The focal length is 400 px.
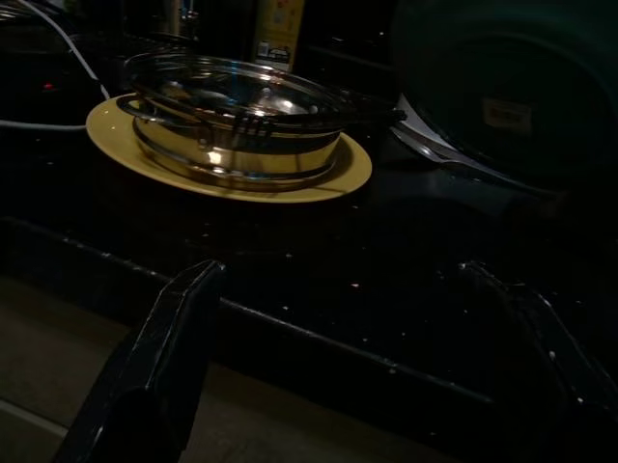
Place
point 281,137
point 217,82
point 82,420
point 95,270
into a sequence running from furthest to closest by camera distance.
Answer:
point 217,82, point 281,137, point 95,270, point 82,420

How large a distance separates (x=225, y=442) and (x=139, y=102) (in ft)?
0.779

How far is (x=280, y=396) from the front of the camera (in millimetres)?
234

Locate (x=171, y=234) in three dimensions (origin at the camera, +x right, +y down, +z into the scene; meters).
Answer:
(-0.076, 0.004, 0.213)

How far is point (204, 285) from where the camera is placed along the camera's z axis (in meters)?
0.089

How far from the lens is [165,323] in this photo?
75 millimetres

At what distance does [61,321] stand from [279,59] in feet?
1.486

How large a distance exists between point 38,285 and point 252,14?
458 mm

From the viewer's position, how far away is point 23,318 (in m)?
0.270

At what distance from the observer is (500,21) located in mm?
239

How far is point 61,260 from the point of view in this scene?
19.8 centimetres

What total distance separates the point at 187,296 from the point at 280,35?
55.6cm

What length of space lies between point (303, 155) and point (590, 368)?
21.7 cm

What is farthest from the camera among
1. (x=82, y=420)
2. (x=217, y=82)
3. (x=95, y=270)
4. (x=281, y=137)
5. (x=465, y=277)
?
(x=217, y=82)

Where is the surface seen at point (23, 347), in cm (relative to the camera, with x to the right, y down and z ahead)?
(-21.2, 8.8, 28.8)

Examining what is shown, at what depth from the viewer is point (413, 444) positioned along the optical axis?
19.8cm

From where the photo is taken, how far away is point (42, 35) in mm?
367

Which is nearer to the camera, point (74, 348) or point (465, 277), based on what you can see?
point (465, 277)

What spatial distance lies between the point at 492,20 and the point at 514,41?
0.019 meters

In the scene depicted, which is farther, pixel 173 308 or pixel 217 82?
pixel 217 82

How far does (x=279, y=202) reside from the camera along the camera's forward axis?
0.242 metres

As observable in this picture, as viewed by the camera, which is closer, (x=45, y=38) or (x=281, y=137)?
(x=281, y=137)

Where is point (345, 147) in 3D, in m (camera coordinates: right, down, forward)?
(0.028, -0.070, 0.340)
